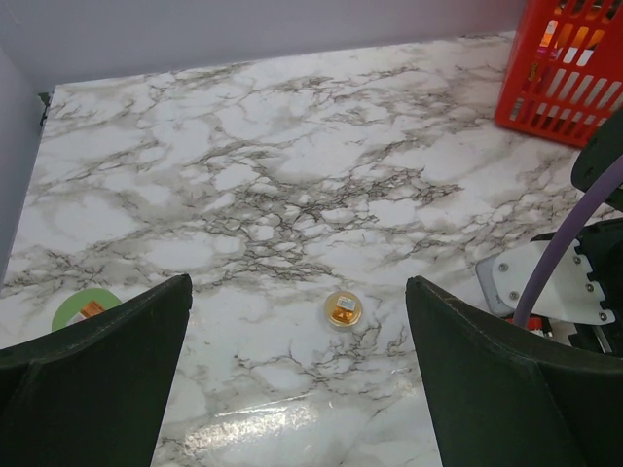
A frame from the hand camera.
From the viewpoint of this photo, the spot at [389, 331] is thirty-nine centimetres away.
The spot at [48, 83] and the spot at [389, 331] sit about sixty-five centimetres from each other.
Depth-wise, of the spot at [489, 279] and the spot at [131, 409], the nearer is the spot at [131, 409].
The spot at [48, 83] sits sixty-one centimetres from the camera.
The distance between the lens and the spot at [236, 405] is thirty-five centimetres.
The spot at [557, 293] appears at a camera distance of twenty-five centimetres.
The spot at [287, 101] lies at roughly fifty-eight centimetres from the camera.
The straight-line distance between the spot at [236, 405] and the spot at [131, 409] is twenty-seven centimetres.
